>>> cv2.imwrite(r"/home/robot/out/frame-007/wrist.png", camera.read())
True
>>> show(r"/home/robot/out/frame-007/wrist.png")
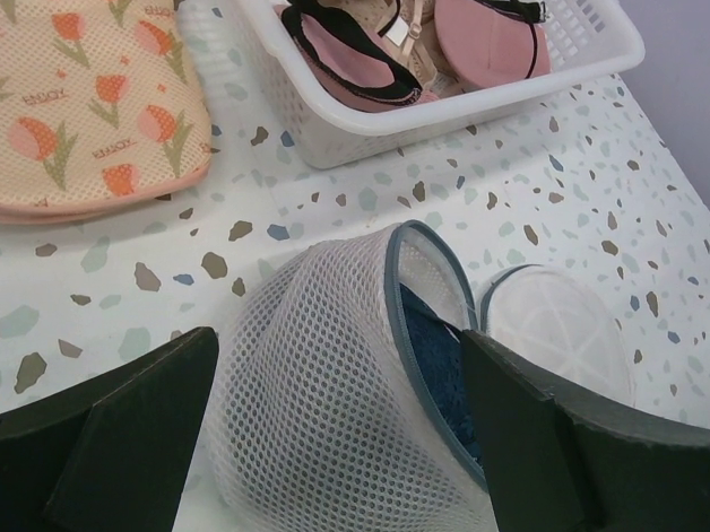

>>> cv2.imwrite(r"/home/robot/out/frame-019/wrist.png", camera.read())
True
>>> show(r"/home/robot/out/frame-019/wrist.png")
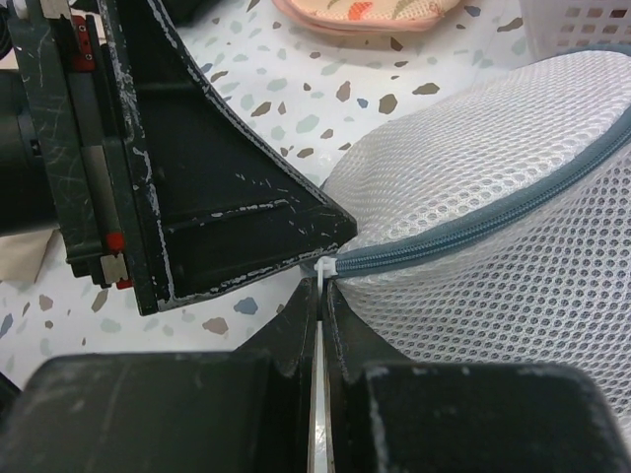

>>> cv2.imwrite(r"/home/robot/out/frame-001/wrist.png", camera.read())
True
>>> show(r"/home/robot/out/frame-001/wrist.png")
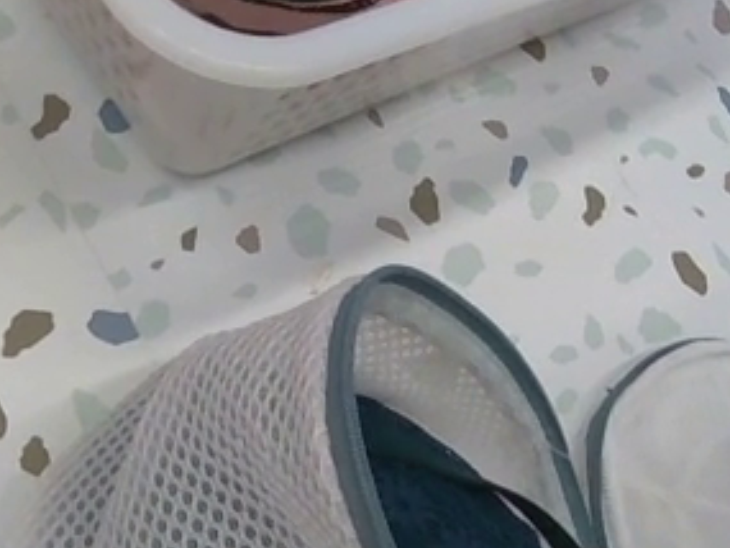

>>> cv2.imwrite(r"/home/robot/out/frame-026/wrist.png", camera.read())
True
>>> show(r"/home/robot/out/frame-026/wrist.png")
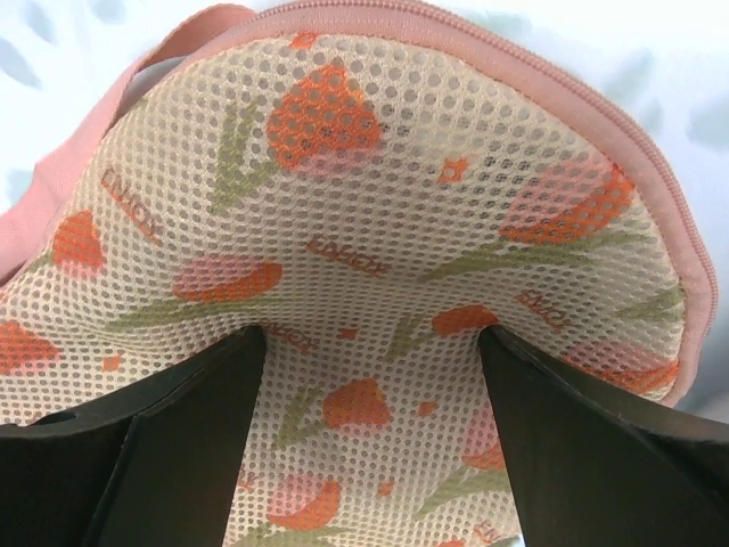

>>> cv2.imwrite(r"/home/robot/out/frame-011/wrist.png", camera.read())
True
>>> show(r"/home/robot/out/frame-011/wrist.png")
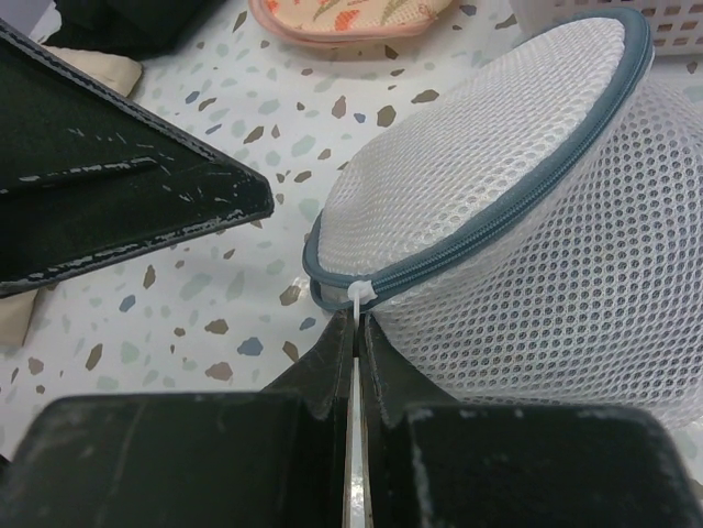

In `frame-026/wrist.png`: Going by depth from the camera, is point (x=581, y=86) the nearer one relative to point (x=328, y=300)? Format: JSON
{"result": true}

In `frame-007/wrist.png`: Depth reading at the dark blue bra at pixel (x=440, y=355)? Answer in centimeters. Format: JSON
{"result_cm": 23.3}

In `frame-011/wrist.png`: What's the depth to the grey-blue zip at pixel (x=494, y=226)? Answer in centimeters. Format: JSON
{"result_cm": 12.8}

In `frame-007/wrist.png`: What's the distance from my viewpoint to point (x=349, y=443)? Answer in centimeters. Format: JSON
{"result_cm": 17.8}

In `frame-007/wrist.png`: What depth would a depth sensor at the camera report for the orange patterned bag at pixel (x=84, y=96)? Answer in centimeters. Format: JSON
{"result_cm": 26.5}

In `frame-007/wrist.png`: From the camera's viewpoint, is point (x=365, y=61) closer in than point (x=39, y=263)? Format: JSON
{"result": false}

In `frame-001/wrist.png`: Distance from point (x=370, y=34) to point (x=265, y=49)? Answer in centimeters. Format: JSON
{"result_cm": 3.0}

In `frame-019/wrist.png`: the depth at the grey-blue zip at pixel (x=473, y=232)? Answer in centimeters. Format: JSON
{"result_cm": 12.0}

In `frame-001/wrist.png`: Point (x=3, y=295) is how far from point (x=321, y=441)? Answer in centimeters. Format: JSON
{"result_cm": 16.5}

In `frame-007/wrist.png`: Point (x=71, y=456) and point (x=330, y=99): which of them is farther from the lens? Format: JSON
{"result": "point (x=330, y=99)"}

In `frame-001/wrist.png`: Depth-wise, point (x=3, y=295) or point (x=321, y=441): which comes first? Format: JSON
{"result": "point (x=321, y=441)"}

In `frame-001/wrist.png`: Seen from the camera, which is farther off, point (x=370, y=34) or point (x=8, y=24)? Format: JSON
{"result": "point (x=8, y=24)"}

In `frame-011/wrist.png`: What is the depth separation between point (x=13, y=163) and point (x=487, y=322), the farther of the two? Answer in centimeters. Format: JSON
{"result_cm": 4.6}

